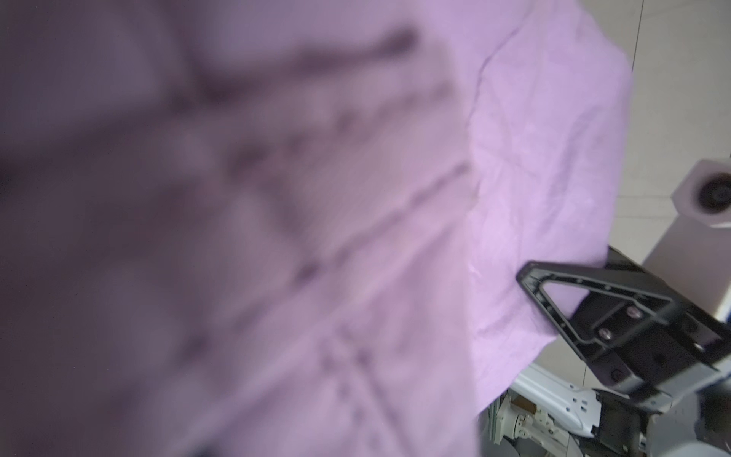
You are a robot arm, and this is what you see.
Query: Distance of the spot at (506, 328) from the lens? I need it in cm.
Result: approximately 18.3 cm
Query: From where this photo was taken, how far away is the spot at (551, 201)? I need it in cm.
Result: approximately 15.4 cm
Query: dist the spot at (506, 328) to the spot at (551, 201)? I need it in cm.
Result: approximately 8.8 cm
Query: Find the distance between the spot at (654, 183) and the camera. I need it in cm.
Result: approximately 50.6 cm
Query: Estimate the distance from the camera to the spot at (643, 359). I need it in cm.
Result: approximately 16.3 cm
Query: I'd like the distance from the camera to the spot at (528, 229). I need it in cm.
Result: approximately 16.0 cm
